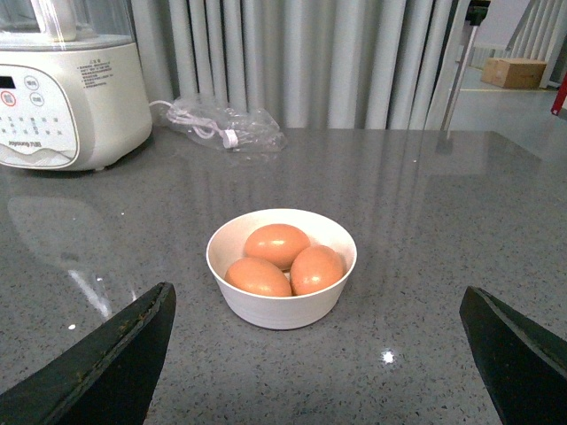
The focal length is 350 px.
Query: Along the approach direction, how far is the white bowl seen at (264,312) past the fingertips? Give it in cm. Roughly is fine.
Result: Around 11 centimetres forward.
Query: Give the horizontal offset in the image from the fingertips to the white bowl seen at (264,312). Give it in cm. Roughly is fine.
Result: 2 centimetres left, roughly.
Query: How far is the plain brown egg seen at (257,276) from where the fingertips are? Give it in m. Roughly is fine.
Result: About 0.16 metres from the plain brown egg seen at (257,276).
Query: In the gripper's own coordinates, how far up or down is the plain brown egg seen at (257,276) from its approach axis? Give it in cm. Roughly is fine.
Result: The up/down move of the end effector in its own frame that lines it up with the plain brown egg seen at (257,276) is 10 centimetres down.
